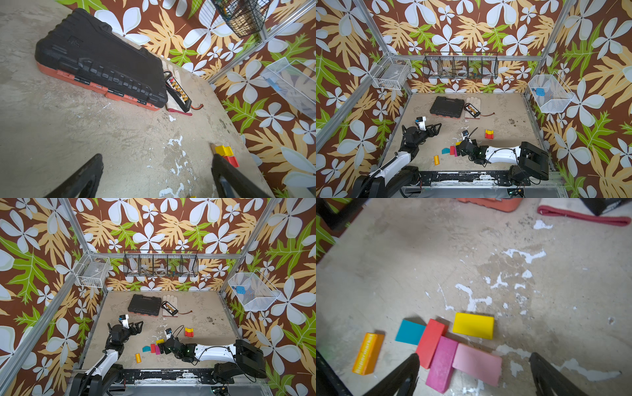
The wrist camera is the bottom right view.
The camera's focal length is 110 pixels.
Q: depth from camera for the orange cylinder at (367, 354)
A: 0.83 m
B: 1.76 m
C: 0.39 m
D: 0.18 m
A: D: 0.18 m
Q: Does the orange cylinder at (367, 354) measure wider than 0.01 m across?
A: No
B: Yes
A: B: Yes
